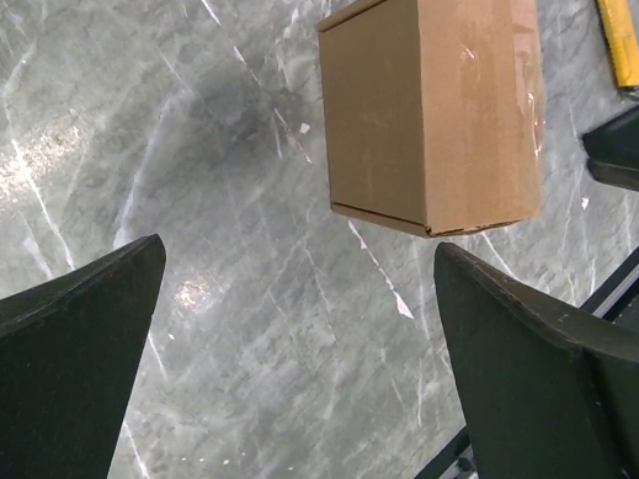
Lateral shift needed to align the end effector with the yellow utility knife seen at <633, 76>, in centimeters? Just the number. Positive means left. -24.8
fingertips to the yellow utility knife seen at <633, 76>, forward component along the gripper's axis only, in centimeters? Just the number. 22.6
Compute the distance between the fingertips and the box seen at <431, 62>. Measure in centimeters. Just the number. 10.3
